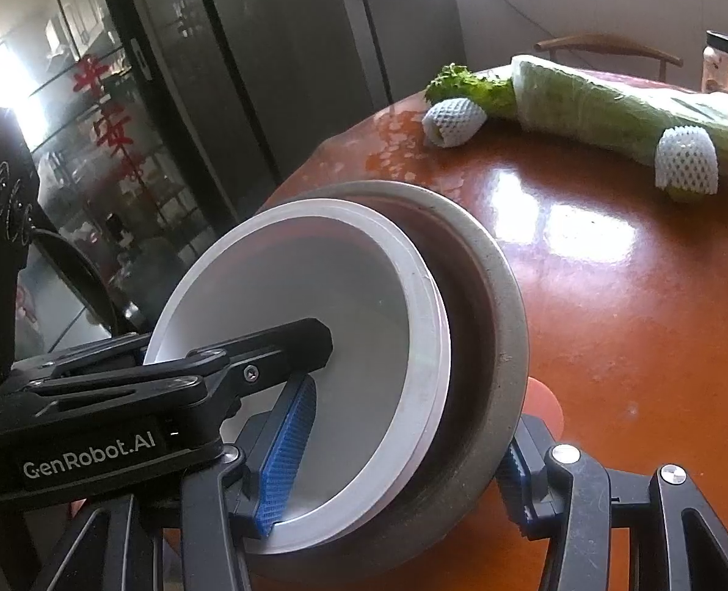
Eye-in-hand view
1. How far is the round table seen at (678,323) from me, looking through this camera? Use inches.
Approx. 6.9in
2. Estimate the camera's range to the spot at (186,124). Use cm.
Approx. 133.1cm
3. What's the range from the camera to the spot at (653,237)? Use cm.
Approx. 22.7cm
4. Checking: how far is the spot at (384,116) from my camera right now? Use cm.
Approx. 50.1cm
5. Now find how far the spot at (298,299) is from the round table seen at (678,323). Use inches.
Approx. 8.8in
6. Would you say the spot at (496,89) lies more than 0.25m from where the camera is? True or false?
True
